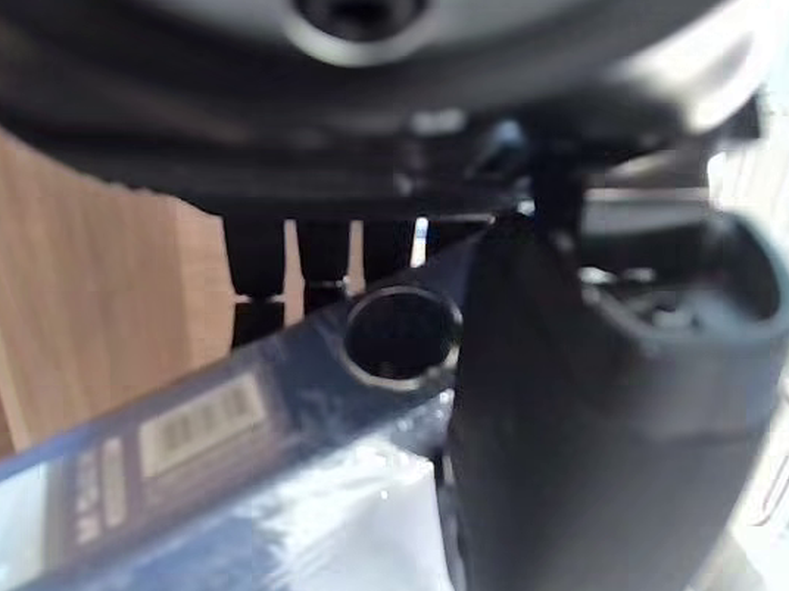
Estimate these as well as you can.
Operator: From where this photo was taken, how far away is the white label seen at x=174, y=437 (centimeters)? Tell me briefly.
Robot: The estimated depth of the white label seen at x=174, y=437 from the camera is 8.3 cm.
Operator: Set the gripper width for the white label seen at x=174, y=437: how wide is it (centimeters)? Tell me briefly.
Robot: Side to side, the width of the white label seen at x=174, y=437 is about 1.0 cm.
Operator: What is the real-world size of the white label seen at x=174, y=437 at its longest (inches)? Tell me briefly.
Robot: The real-world length of the white label seen at x=174, y=437 comes to approximately 1.0 in.
